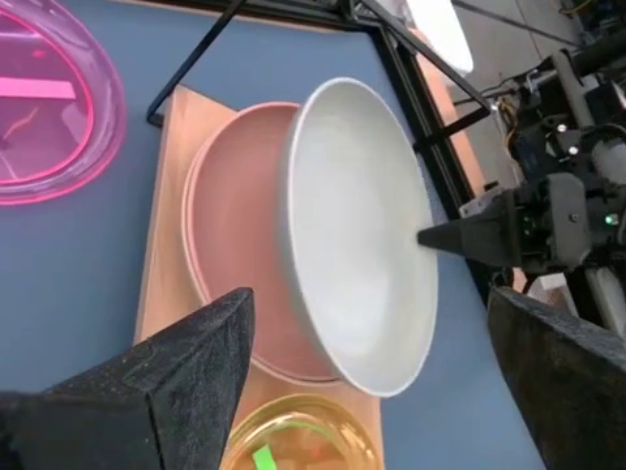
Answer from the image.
| nearer of the spot at (378, 84) and the spot at (415, 297) | The spot at (415, 297). |
| foreground pick, the spot at (514, 432) vs the spot at (253, 379) | The spot at (253, 379). |
| range to the salmon plate at (230, 248) | 28cm. |
| the spot at (415, 432) depth (from camera) | 42cm. |
